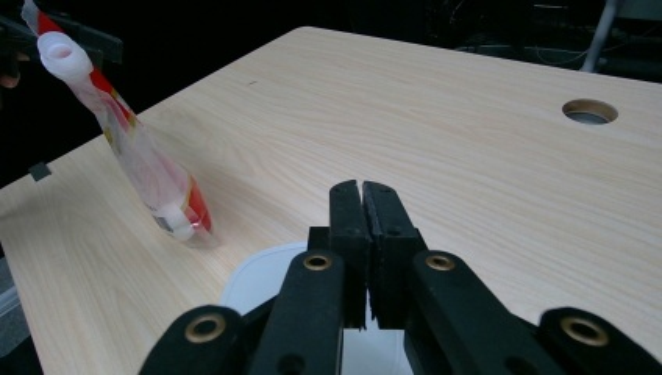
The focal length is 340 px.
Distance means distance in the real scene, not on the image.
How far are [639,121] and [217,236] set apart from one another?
1.432 ft

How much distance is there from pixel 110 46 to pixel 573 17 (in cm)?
206.7

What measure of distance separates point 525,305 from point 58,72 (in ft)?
1.051

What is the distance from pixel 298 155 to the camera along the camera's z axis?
0.396 metres

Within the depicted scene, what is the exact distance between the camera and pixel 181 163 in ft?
1.403

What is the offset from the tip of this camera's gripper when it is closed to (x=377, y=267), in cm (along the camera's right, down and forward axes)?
(0.2, 1.3, -3.1)

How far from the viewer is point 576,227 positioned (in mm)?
268

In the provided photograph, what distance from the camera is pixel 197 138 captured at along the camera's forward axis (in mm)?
463

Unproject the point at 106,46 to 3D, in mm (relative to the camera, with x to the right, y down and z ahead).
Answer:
(-225, -142, 339)

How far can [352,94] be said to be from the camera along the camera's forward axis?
18.57 inches

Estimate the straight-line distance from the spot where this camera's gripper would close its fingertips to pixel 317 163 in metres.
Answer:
0.271

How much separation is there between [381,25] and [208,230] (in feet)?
4.964

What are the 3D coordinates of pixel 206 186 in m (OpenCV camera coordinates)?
(-0.141, -0.001, 0.385)

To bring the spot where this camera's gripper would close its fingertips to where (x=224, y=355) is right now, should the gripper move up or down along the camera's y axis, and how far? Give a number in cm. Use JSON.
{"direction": "down", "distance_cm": 1.9}

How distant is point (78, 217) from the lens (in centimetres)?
38.5

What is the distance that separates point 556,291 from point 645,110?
0.835ft

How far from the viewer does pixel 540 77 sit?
425 millimetres

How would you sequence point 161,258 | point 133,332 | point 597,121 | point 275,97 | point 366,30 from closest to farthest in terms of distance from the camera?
point 133,332 → point 161,258 → point 597,121 → point 275,97 → point 366,30

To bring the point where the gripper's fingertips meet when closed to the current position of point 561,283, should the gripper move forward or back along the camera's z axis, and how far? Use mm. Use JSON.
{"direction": "forward", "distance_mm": 127}

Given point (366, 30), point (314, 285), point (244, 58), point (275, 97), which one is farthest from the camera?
point (366, 30)

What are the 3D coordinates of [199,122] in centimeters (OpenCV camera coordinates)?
(-19.1, -9.4, 49.2)

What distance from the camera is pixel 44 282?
12.83 inches

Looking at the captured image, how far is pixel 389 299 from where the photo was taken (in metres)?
0.081

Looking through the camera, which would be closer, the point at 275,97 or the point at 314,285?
the point at 314,285

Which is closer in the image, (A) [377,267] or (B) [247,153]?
(A) [377,267]

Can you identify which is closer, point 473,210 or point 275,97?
point 473,210

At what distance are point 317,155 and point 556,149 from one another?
0.802 ft
